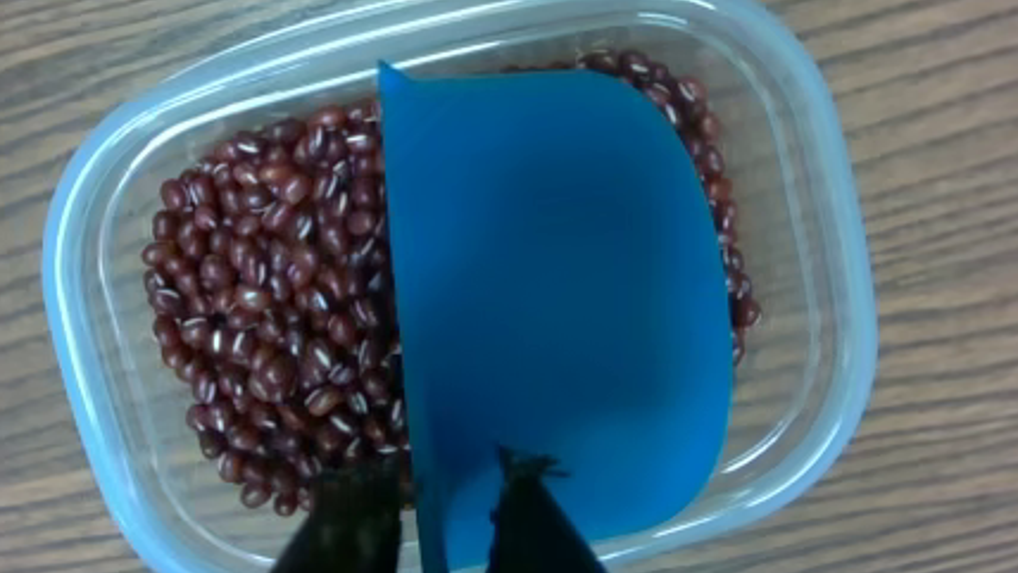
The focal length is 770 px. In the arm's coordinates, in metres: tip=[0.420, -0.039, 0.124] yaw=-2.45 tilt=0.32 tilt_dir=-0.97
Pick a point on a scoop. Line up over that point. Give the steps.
Scoop: pixel (564, 317)
Going straight down, the gripper lands at: (444, 293)
Offset right in the picture ≈ 0.017 m
Offset up in the picture ≈ 0.018 m, ignoring height (the point only appears below the landing spot because of the viewpoint)
Picture right, in the arm's axes = (cos(yaw), sin(yaw)) = (cos(-2.45), sin(-2.45)) = (-0.770, -0.638)
Picture up, in the arm's axes = (-sin(yaw), cos(yaw)) = (0.638, -0.770)
Move = offset right × picture right + offset up × picture up = 0.017 × (-0.770, -0.638) + 0.018 × (0.638, -0.770) = (-0.002, -0.025) m
Target = tip + move = (0.420, -0.039) + (-0.002, -0.025) = (0.418, -0.064) m
Distance to move = √((-0.002)² + (-0.025)²) = 0.025 m
Lined up before moving (within 0.02 m)? 0.025 ≥ 0.02, so no
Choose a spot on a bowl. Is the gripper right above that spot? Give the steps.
Bowl: pixel (479, 27)
Going straight down, the gripper lands at: (444, 293)
Offset right in the picture ≈ 0.007 m
Offset up in the picture ≈ 0.066 m
Picture right, in the arm's axes = (cos(yaw), sin(yaw)) = (cos(-2.45), sin(-2.45)) = (-0.770, -0.638)
Picture up, in the arm's axes = (-sin(yaw), cos(yaw)) = (0.638, -0.770)
Move = offset right × picture right + offset up × picture up = 0.007 × (-0.770, -0.638) + 0.066 × (0.638, -0.770) = (0.037, -0.055) m
Target = tip + move = (0.420, -0.039) + (0.037, -0.055) = (0.457, -0.094) m
Distance to move = √(0.037² + (-0.055)²) = 0.066 m
Lined up (within 0.02 m)? 0.066 ≥ 0.02, so no
